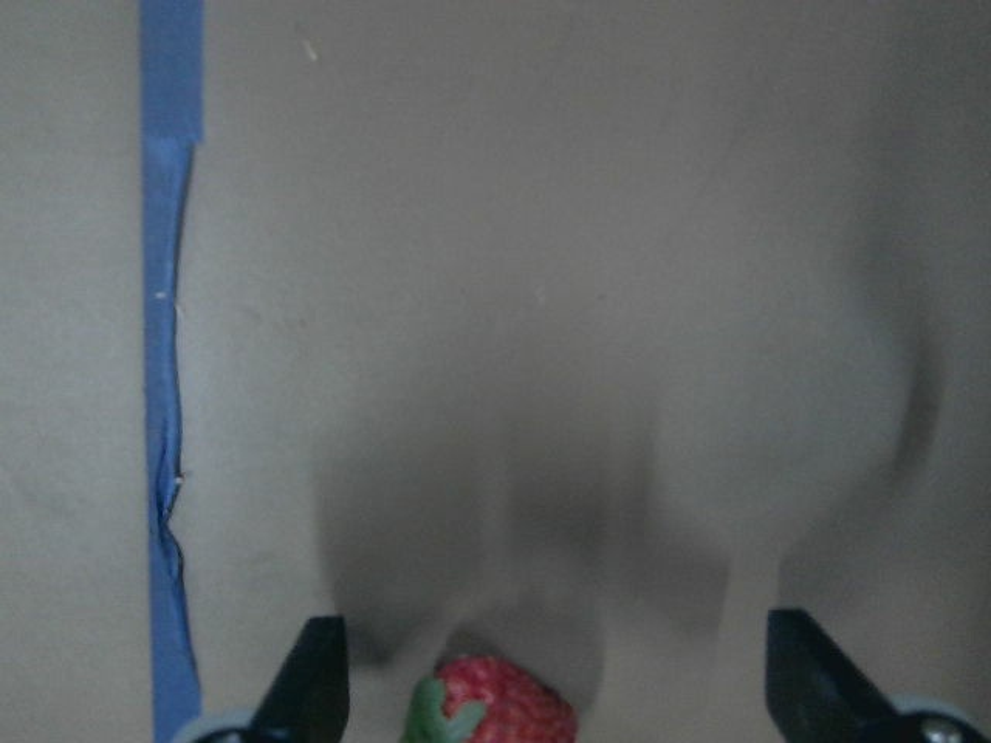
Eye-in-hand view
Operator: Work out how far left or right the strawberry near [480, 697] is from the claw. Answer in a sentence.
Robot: Relative to the jaws, the side-to-side position of the strawberry near [480, 697] is 1.5 centimetres to the left.
